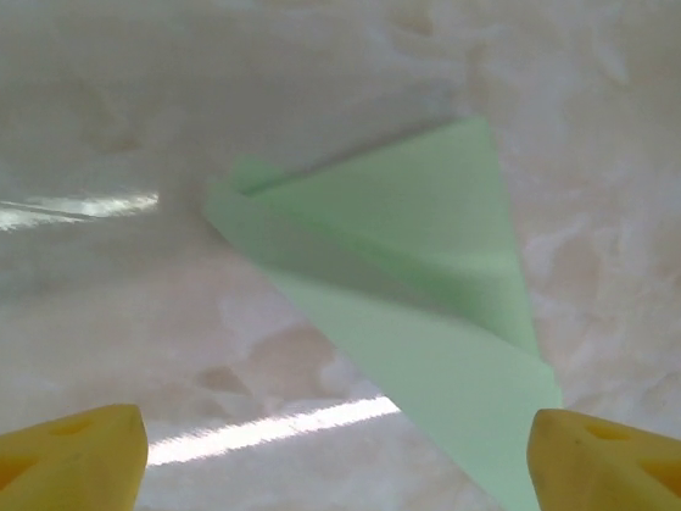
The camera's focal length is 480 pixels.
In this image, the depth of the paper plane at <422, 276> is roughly 14.8 centimeters.
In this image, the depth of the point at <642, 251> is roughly 17.0 centimeters.
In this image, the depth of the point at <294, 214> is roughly 13.5 centimeters.
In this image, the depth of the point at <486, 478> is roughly 16.9 centimeters.
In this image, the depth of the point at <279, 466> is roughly 14.9 centimeters.
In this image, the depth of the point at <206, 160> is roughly 12.7 centimeters.
